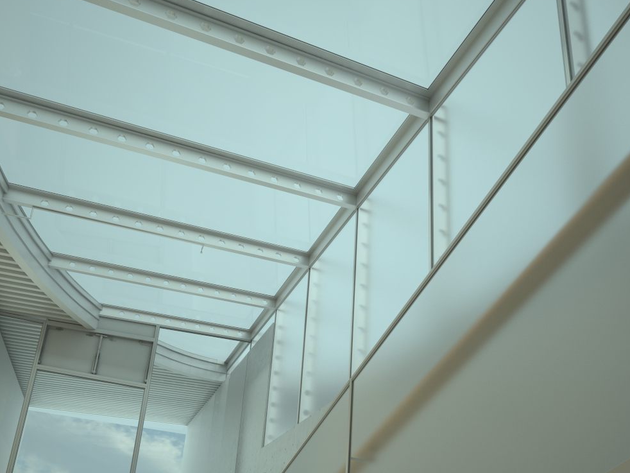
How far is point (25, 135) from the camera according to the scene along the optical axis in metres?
6.93

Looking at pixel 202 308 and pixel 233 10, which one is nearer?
pixel 233 10

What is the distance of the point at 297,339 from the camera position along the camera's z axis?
8.54 meters

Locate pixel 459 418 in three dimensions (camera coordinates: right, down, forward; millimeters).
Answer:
(425, 515, 1515)

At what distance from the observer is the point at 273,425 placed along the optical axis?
851 centimetres

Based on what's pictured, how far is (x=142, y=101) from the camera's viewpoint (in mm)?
6485

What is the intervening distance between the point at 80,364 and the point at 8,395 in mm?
1321

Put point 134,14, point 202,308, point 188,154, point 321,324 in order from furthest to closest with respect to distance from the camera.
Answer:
point 202,308 > point 321,324 > point 188,154 > point 134,14

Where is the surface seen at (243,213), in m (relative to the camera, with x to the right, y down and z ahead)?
(-1.01, -0.30, 8.14)

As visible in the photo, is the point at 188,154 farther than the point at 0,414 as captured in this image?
No

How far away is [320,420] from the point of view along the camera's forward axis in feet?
8.17

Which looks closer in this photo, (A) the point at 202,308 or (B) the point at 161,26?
(B) the point at 161,26

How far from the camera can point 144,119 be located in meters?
6.69

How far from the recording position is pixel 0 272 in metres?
8.72

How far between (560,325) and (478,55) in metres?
4.79

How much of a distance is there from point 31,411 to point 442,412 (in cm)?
970

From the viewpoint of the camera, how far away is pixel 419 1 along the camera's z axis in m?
5.51

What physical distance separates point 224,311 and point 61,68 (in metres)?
5.70

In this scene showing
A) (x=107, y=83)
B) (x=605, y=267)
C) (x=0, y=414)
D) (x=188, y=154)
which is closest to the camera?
(x=605, y=267)

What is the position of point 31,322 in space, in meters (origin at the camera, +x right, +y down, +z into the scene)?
(-5.26, 1.55, 10.13)

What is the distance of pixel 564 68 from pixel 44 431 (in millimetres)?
9275

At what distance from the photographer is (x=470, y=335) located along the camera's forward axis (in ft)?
5.28

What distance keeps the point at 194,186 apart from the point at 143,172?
25.2 inches
